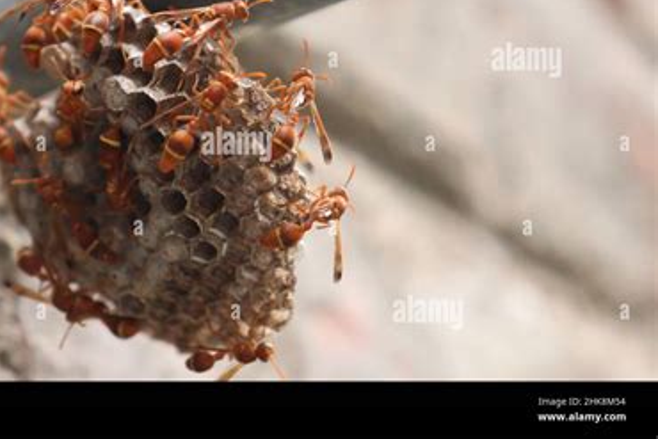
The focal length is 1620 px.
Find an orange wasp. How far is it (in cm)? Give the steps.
Location: (219, 9)
Edge pixels: (153, 18), (272, 0)
Size in the image = √((272 - 153)² + (18 - 0)²) = 120 px
Real size ≈ 2.0 cm
Depth = focal length × real size / size in the image = 1620 × 2.0 / 120 = 27.0 cm
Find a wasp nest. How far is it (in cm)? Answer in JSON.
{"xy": [155, 171], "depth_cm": 26.8}
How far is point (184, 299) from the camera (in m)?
0.278
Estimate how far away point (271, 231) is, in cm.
26.1
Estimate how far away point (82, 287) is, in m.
0.294
